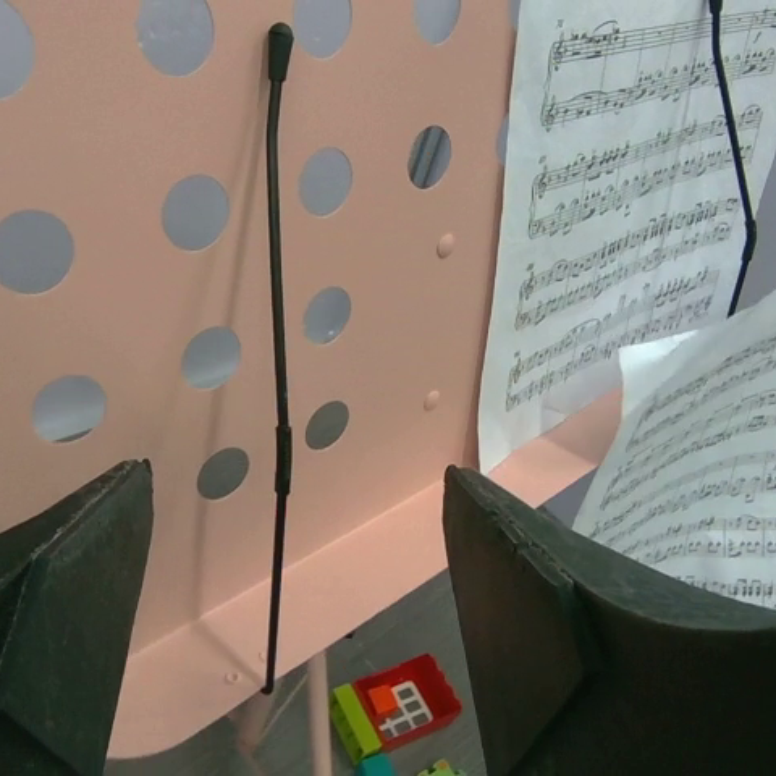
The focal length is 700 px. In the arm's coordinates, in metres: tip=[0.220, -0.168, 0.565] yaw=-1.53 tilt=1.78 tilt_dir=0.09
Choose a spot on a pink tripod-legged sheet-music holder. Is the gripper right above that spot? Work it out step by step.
Pink tripod-legged sheet-music holder: at (81, 149)
Where the gripper would land: (220, 732)
Error right in the picture ~ -0.058 m
Error up in the picture ~ 0.049 m
Picture right, in the arm's axes = (cos(yaw), sin(yaw)) = (cos(-1.53), sin(-1.53)) = (0.041, -0.999)
Picture up, in the arm's axes = (-sin(yaw), cos(yaw)) = (0.999, 0.041)
Move = error right * picture right + error up * picture up = -0.058 * (0.041, -0.999) + 0.049 * (0.999, 0.041) = (0.047, 0.060) m
Goal = tip + move = (0.220, -0.168) + (0.047, 0.060) = (0.267, -0.108) m
Length of the move = sqrt(0.047**2 + 0.060**2) = 0.076 m
Lined up (within 0.02 m)? 0.076 >= 0.02, so no
